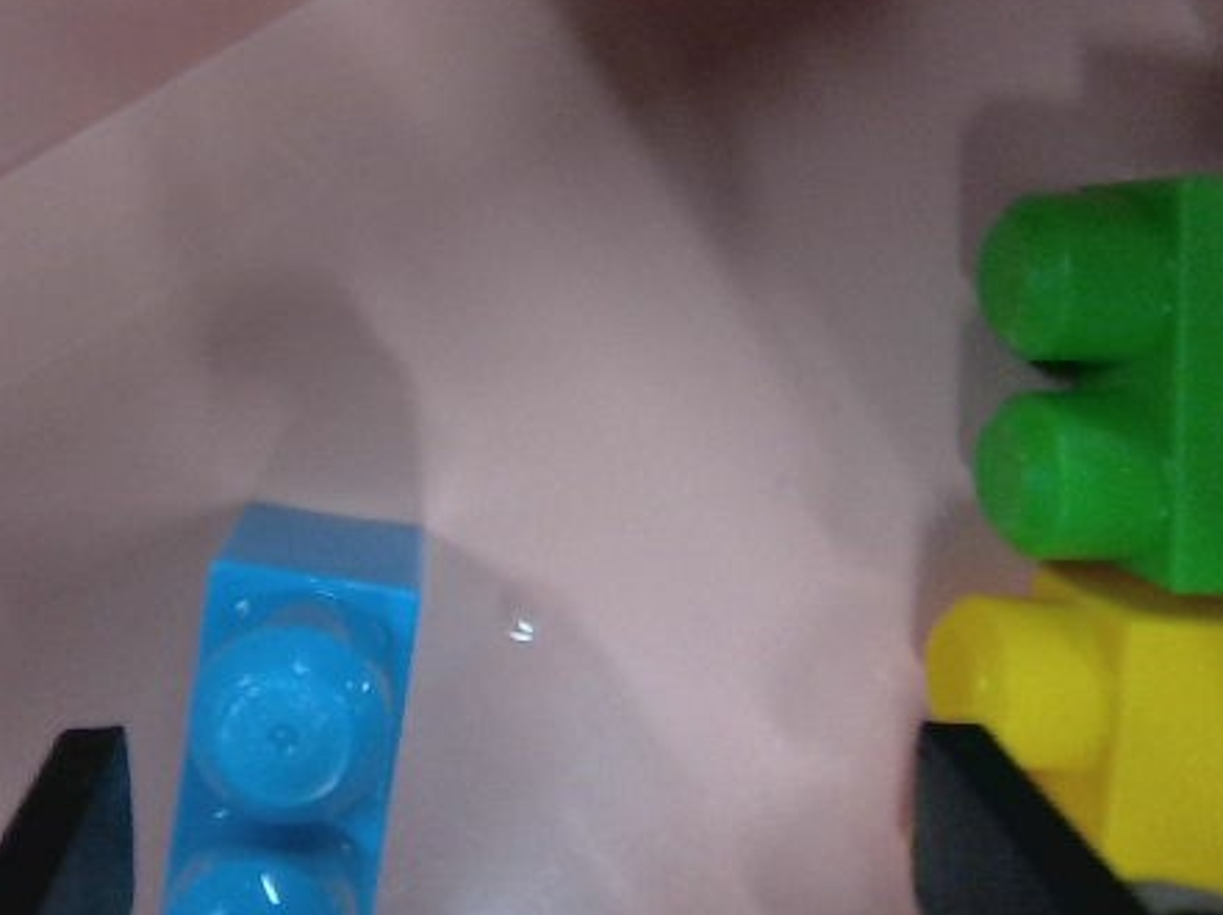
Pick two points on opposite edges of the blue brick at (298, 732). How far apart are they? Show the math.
Actual size ≈ 2.9 cm
Edge pixels: (189, 716), (397, 747)
Size in the image = √((397 - 189)² + (747 - 716)²) = 210 px
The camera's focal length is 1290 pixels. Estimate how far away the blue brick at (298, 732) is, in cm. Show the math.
Distance from the camera = focal length × actual size / size in the image = 1290 × 2.9 / 210 = 17.8 cm
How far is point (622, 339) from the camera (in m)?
0.228
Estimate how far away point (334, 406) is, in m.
0.228
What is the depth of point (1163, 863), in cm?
19.4
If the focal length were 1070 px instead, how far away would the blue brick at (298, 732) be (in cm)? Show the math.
Distance from the camera = focal length × actual size / size in the image = 1070 × 2.9 / 210 = 14.8 cm
